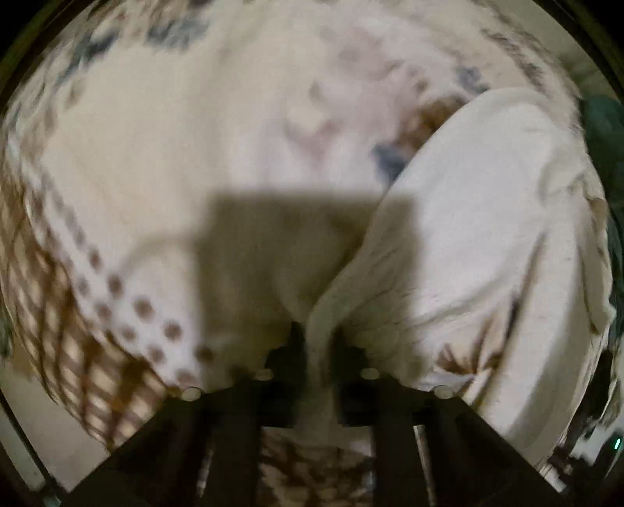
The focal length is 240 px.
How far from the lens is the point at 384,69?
12.0 centimetres

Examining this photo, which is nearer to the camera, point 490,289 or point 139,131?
point 139,131

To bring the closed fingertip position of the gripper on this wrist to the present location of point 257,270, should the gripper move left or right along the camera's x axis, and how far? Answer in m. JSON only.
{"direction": "left", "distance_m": 0.026}

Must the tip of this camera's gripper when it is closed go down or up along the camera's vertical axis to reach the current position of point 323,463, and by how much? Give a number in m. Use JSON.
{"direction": "down", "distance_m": 0.089}

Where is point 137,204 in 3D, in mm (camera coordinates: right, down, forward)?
(-90, -30, 97)

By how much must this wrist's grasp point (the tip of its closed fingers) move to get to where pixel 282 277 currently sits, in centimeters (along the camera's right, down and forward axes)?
(-1.4, -2.8, -1.9)

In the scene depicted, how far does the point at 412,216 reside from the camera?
4.46 inches

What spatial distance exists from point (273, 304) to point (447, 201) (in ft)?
0.356

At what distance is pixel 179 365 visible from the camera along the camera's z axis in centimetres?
10.5

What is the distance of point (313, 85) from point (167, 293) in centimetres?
13.8

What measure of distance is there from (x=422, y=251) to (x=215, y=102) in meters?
0.136

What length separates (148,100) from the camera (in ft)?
0.304

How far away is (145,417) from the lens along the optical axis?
98mm

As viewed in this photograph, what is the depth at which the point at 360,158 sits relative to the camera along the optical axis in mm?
114

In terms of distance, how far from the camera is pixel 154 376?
0.336ft

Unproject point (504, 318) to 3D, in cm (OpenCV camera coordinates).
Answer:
(13.4, 3.9, 12.7)

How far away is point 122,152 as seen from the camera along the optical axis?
0.299ft

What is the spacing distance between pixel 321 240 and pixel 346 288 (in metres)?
0.026

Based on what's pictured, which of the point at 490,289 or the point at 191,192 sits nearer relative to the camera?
the point at 191,192

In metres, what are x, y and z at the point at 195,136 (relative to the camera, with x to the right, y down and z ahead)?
(-0.060, -0.064, 0.099)

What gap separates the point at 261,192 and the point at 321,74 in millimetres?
85

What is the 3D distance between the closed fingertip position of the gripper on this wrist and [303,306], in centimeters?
2.3

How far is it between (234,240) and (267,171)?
0.036 metres

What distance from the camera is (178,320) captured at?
10.5 centimetres
